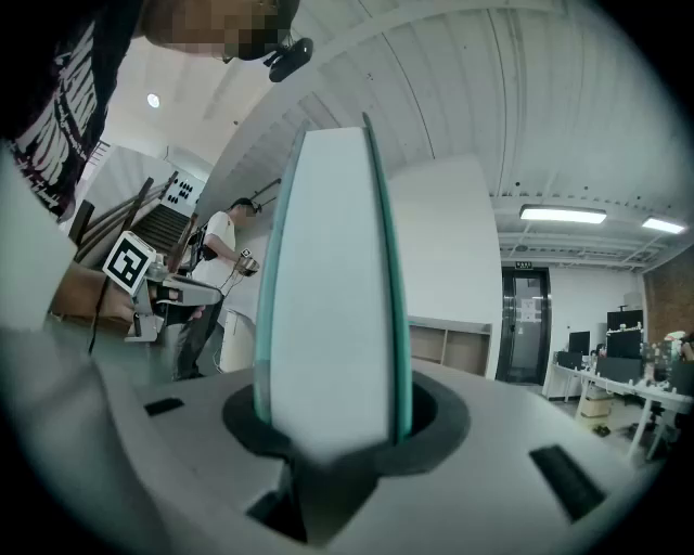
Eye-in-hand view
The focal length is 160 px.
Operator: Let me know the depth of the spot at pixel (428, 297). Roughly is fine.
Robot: Depth: 106 cm.
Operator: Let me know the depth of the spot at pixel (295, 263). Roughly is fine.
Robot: Depth: 7 cm.
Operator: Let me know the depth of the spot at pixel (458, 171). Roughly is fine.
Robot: Depth: 117 cm.
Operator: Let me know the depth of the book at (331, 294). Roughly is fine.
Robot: Depth: 7 cm.
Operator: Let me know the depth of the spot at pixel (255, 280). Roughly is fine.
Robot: Depth: 250 cm.
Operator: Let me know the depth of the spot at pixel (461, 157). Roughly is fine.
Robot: Depth: 118 cm.
